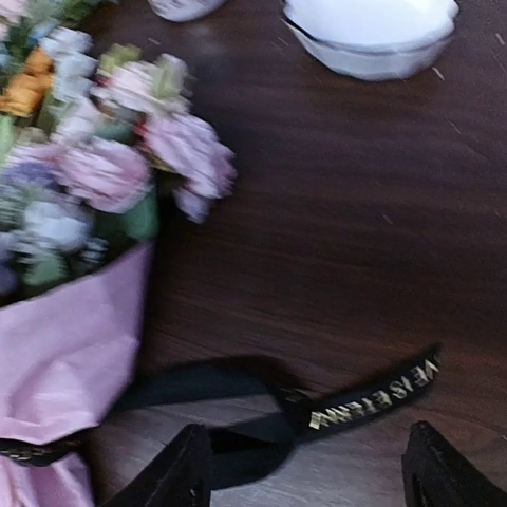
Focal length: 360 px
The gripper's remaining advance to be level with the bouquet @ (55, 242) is 3.4 in.
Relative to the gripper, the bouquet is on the left.
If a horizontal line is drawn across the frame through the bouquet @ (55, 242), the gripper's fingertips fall below it.
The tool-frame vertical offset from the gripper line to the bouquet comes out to 1.1 in up.
